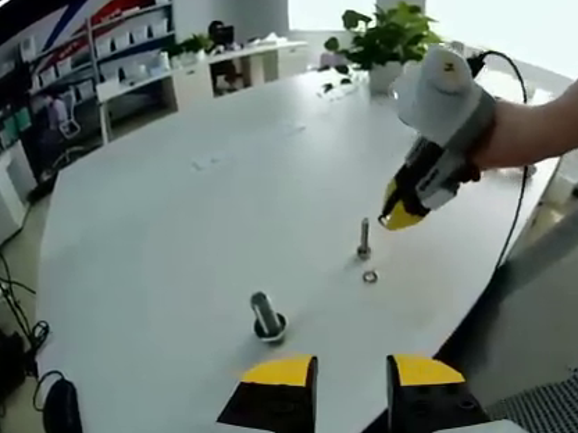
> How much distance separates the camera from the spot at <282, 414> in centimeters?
6.9
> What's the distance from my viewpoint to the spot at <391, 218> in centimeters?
30.5
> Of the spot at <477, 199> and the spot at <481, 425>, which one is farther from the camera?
spot at <477, 199>
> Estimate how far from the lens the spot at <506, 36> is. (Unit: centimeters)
163.7
